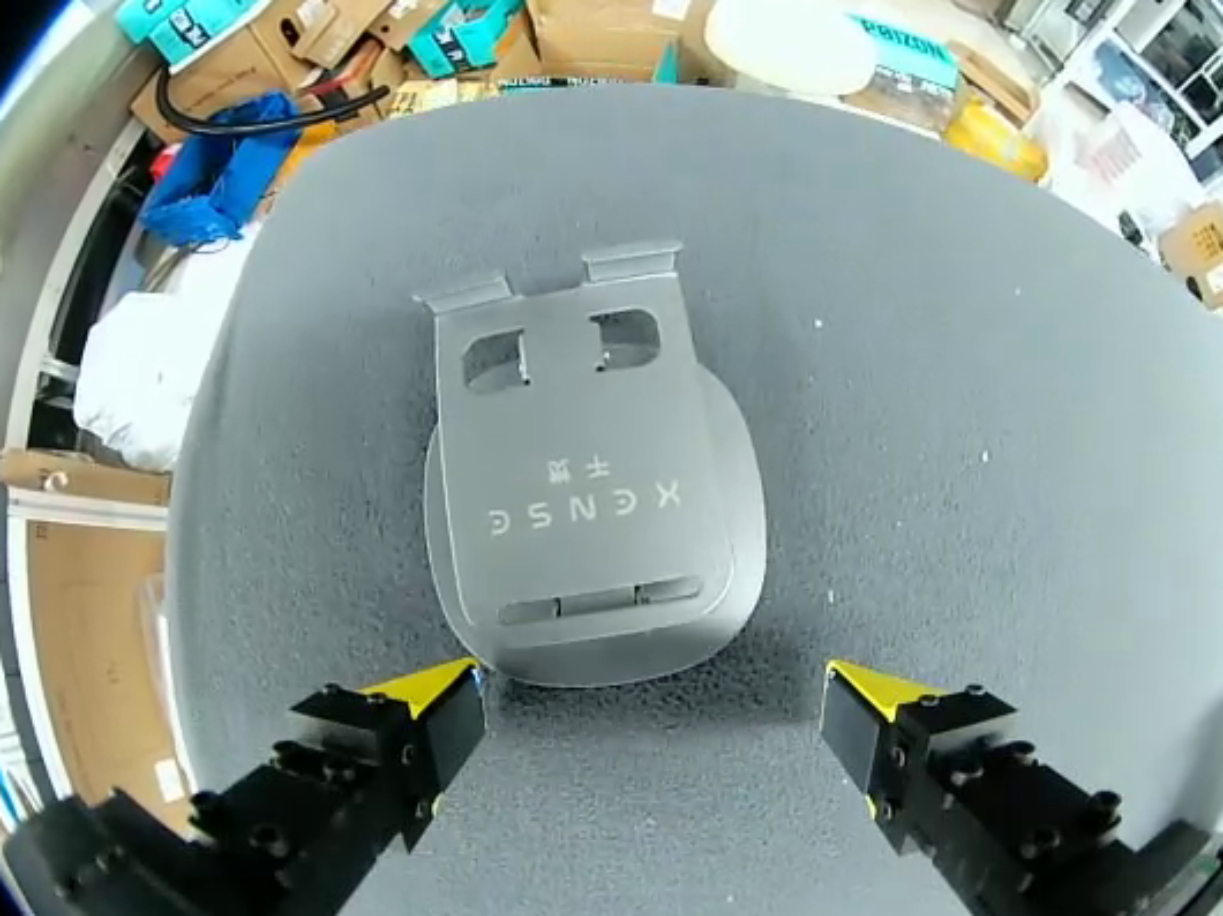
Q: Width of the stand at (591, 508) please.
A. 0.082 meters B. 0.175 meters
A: A
